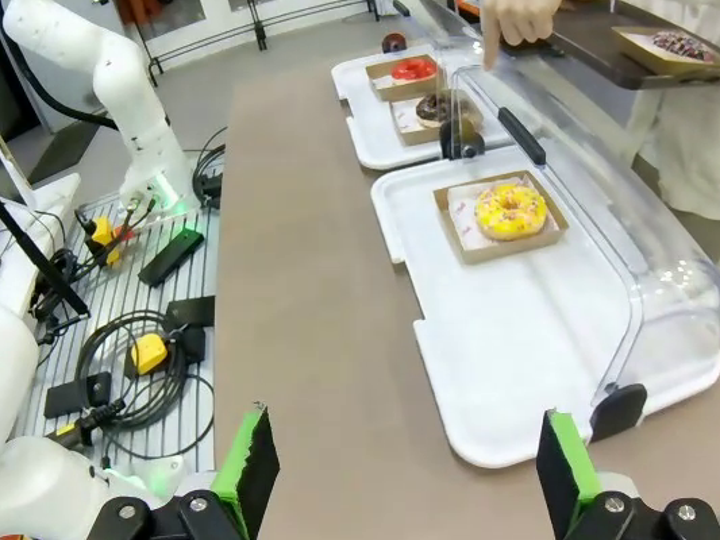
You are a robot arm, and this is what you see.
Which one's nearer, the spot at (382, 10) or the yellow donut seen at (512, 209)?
The yellow donut seen at (512, 209)
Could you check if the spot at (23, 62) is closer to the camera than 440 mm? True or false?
False
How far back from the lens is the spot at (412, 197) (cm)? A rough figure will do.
~69 cm
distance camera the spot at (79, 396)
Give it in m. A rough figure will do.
~0.72 m
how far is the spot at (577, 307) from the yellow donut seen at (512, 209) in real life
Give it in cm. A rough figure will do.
~16 cm
